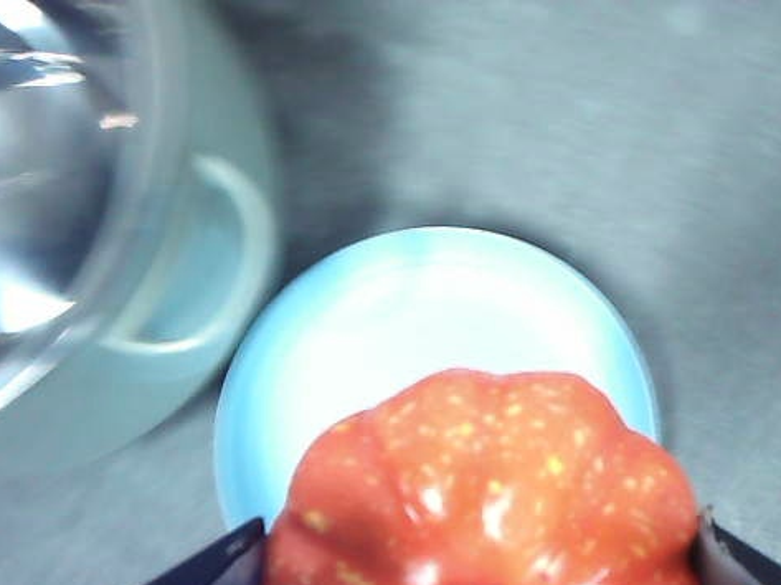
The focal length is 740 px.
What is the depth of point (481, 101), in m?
0.375
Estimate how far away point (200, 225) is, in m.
0.261
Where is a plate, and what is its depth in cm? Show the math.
Position in the image: (436, 356)
Opposite edges: (221, 398), (620, 317)
Size in pixels = sqrt((620 - 221)^2 + (398 - 317)^2) = 407 px
Real size ≈ 18.8 cm
Depth = focal length * real size / size in pixels = 740 * 18.8 / 407 = 34.2 cm
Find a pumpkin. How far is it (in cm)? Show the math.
Position in the image: (486, 562)
Opposite edges: (266, 581), (697, 581)
Size in pixels = 697 - 266 = 431 px
Real size ≈ 7.0 cm
Depth = focal length * real size / size in pixels = 740 * 7.0 / 431 = 12.0 cm
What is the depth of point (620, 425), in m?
0.131
